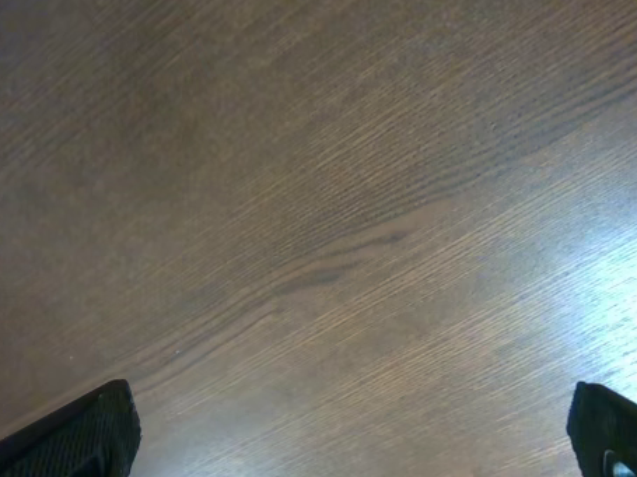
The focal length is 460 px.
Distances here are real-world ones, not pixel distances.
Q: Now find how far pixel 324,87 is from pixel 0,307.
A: Approx. 284 mm.
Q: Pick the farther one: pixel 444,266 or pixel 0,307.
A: Pixel 0,307.
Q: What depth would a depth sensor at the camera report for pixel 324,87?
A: Approx. 277 mm.
